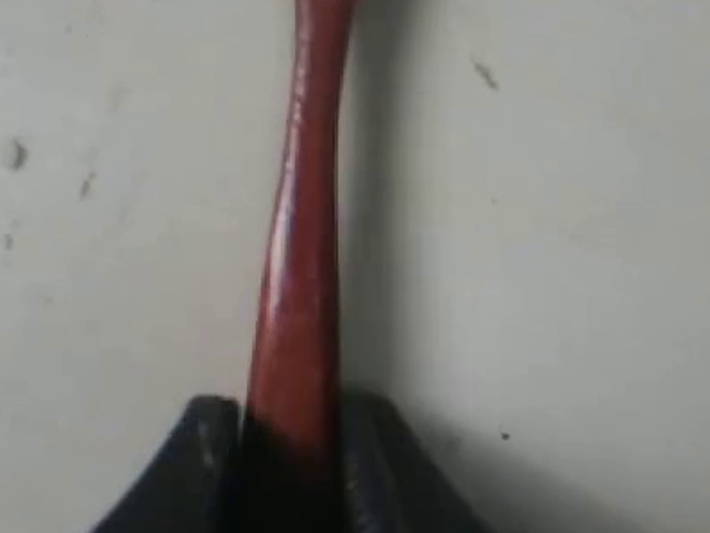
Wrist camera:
How far from the camera would you say the surface at (417, 111) is (inches)? Number only. 5
How far off is the surface at (685, 331) from whoever took this picture (inches)? Number only. 5
distance camera the surface at (496, 326)
Answer in inches. Number only. 5
Say the depth of the surface at (512, 167). Answer in inches. Number only. 5
How far does the surface at (621, 296) lie from the point of view of this shot (inches)? Number only. 5
Find the distance between the surface at (487, 63) and the camera. Answer in inches. Number only. 5
